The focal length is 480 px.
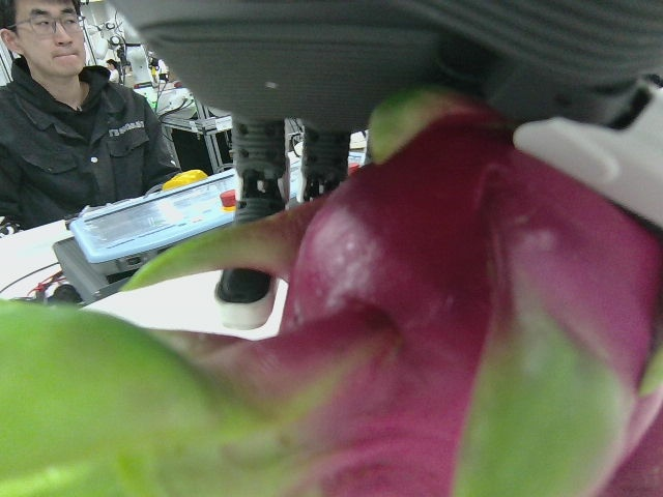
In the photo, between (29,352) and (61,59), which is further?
(61,59)

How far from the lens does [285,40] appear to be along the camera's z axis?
76mm

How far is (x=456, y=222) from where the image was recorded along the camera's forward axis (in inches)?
3.21

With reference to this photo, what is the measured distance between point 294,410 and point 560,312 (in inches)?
1.80

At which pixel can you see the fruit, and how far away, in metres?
[435,310], 0.082 metres

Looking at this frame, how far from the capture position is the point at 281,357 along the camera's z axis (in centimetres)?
8.3

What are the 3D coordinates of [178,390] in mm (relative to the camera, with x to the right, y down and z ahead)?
(-25, 23, 76)

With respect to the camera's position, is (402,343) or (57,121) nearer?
(402,343)

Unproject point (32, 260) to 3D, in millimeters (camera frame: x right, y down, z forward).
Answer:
(-516, 24, 821)

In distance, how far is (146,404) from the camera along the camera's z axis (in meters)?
0.074

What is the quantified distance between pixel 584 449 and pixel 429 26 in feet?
0.231

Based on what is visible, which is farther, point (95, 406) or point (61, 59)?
point (61, 59)

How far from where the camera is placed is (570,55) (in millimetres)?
64

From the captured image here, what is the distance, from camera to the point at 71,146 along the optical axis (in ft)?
4.001

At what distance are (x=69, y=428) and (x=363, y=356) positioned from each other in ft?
0.151

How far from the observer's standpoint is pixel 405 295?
0.083 metres

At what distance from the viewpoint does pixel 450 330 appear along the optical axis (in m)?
0.082
